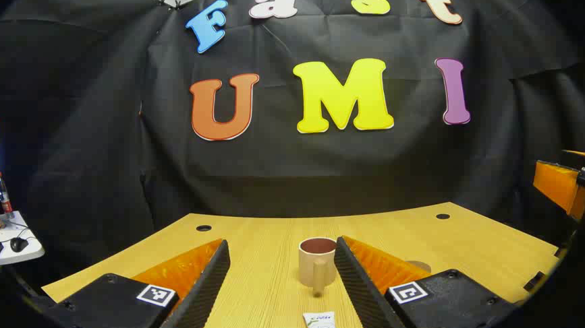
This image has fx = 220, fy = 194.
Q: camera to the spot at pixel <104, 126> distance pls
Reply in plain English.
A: The depth is 0.553 m.
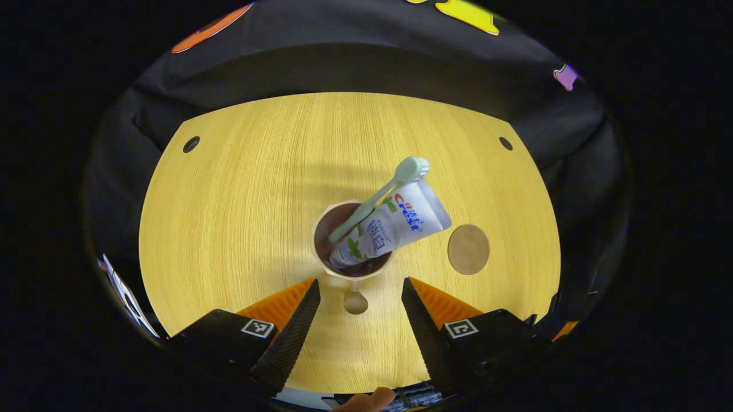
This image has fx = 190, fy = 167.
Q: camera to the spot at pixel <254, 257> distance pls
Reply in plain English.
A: The depth is 0.231 m.
